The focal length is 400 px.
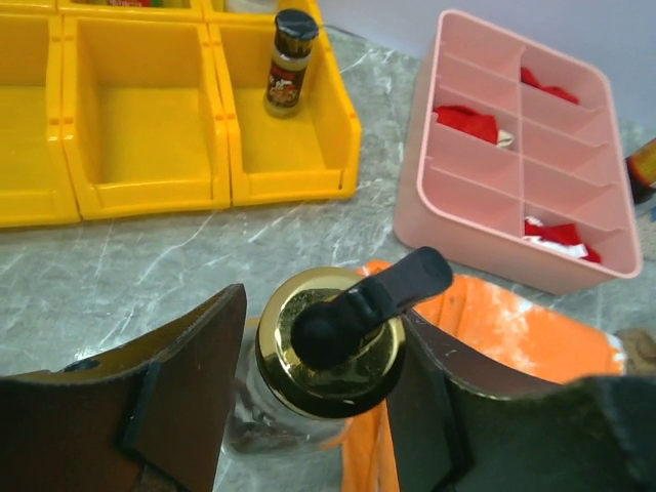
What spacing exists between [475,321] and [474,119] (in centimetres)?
22.8

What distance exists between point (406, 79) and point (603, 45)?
0.269 meters

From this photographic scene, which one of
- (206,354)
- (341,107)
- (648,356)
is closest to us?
(206,354)

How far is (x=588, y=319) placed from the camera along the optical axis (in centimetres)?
44.2

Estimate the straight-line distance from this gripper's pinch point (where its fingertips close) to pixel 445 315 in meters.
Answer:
0.226

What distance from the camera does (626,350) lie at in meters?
0.418

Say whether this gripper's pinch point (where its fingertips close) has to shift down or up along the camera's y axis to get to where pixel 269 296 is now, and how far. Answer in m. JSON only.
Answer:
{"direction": "down", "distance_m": 0.026}

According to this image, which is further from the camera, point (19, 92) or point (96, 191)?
point (19, 92)

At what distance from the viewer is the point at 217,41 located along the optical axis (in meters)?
0.373

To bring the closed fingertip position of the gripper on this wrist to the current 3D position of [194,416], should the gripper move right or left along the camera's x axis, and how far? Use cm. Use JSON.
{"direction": "left", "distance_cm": 2.5}

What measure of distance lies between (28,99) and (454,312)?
1.471 feet

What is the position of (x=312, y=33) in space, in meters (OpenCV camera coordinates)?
(-0.013, -0.198, 0.366)

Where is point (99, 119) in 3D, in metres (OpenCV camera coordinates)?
(-0.221, -0.126, 0.388)

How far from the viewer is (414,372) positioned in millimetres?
88

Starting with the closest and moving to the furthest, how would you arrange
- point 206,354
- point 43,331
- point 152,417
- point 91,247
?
point 152,417 < point 206,354 < point 43,331 < point 91,247

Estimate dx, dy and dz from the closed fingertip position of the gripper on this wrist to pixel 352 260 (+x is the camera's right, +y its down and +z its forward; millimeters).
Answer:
(31, -6, 250)

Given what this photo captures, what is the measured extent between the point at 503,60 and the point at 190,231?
1.457 feet

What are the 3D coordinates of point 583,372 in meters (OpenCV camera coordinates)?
(0.230, 0.111, 0.355)

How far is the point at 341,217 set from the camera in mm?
418

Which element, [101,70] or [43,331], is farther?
[101,70]

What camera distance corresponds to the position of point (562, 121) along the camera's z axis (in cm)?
50.5

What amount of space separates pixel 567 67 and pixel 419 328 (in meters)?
0.561

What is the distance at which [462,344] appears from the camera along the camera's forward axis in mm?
92

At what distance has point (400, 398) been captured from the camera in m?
0.101

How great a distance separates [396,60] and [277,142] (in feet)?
0.775

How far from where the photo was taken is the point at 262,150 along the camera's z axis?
0.426 metres

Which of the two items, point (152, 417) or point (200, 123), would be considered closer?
point (152, 417)
